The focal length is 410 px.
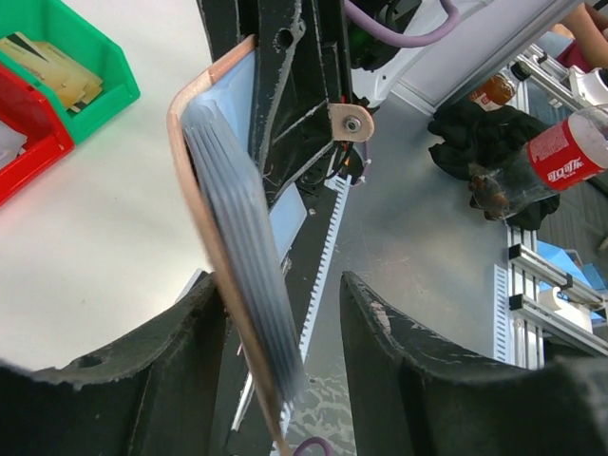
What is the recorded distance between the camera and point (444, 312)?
68.9 centimetres

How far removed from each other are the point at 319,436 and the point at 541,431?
0.521 meters

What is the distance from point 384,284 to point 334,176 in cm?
19.5

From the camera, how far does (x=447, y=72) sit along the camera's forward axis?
86.1 centimetres

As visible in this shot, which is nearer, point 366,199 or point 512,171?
point 366,199

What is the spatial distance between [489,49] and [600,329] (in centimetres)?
61.3

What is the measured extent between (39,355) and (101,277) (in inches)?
3.87

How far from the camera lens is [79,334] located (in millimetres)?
424

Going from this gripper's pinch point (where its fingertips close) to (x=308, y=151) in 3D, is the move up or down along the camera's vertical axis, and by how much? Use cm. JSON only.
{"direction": "up", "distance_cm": 6.0}

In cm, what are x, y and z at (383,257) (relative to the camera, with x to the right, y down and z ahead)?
(12.8, 4.9, 67.3)

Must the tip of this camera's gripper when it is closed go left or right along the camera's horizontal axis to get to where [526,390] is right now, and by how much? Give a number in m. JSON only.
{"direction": "right", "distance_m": 0.030}

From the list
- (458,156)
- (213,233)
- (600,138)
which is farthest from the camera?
(458,156)

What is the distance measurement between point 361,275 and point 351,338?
0.522m

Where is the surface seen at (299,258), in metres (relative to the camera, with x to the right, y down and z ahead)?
(-0.007, 0.044, 0.592)

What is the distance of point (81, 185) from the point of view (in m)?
0.487

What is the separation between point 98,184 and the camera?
1.631ft

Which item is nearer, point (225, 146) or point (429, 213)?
point (225, 146)

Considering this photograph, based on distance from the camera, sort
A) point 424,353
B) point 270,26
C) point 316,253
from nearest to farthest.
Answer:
1. point 424,353
2. point 270,26
3. point 316,253

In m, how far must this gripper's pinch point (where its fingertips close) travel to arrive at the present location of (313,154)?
0.096

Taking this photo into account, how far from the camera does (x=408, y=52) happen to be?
526 millimetres

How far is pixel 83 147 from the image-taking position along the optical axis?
0.506 m

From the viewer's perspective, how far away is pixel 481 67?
836mm

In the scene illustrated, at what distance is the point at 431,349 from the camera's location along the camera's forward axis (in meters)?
0.082

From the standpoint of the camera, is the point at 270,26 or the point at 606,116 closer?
the point at 270,26

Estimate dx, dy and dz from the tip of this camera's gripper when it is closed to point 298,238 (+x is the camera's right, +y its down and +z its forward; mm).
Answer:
(-1, -3, 457)

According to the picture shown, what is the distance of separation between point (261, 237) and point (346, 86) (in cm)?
15.0

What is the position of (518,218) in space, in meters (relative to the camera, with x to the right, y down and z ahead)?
(0.444, -0.019, 0.867)
